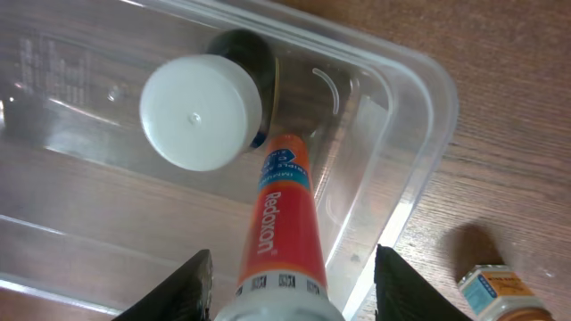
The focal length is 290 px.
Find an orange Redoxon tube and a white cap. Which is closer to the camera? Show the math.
Orange Redoxon tube: at (284, 214), depth ≈ 9.9 cm
White cap: at (201, 111), depth ≈ 7.2 cm
Compare the depths: 7.2 < 9.9
Closer to the camera: white cap
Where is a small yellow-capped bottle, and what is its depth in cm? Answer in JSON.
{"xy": [500, 290], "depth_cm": 19.7}
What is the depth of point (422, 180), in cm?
20.0
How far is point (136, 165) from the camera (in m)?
0.208
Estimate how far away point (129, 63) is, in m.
0.183
